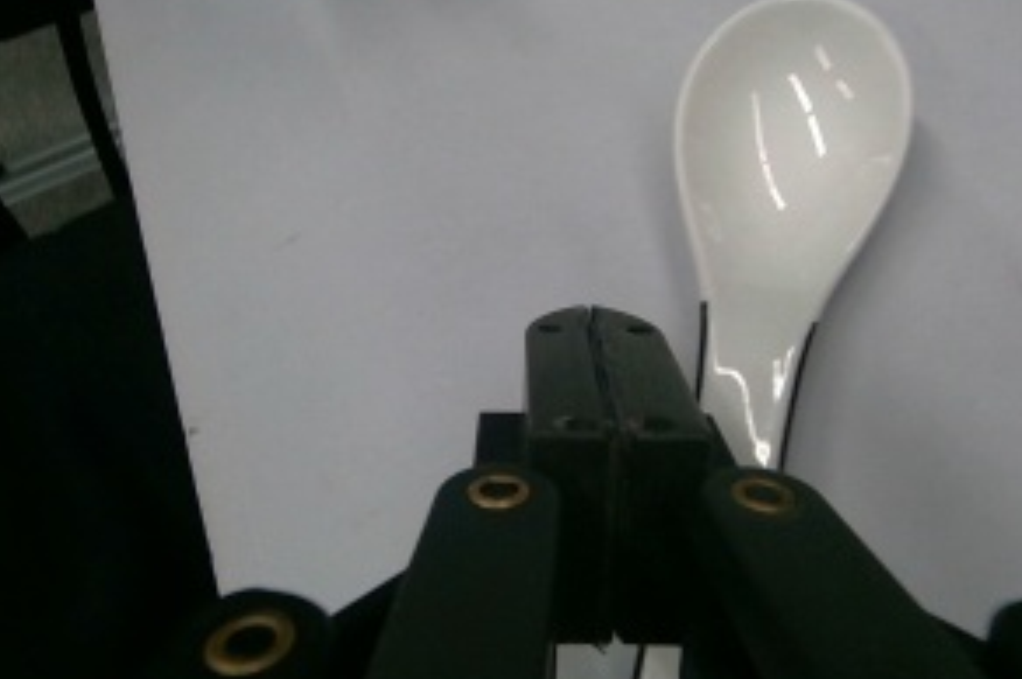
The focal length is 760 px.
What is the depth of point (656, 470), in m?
0.072
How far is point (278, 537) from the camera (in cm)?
13.3
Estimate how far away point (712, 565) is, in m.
0.064
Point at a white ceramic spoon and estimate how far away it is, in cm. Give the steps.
Position in the image: (796, 92)
Endpoints: (679, 185), (851, 256)
Size in pixels = sqrt((851 - 679)^2 + (256 - 185)^2) = 186 px
Physical size ≈ 3.3 cm
Distance = focal length * physical size / size in pixels = 760 * 3.3 / 186 = 13.5 cm
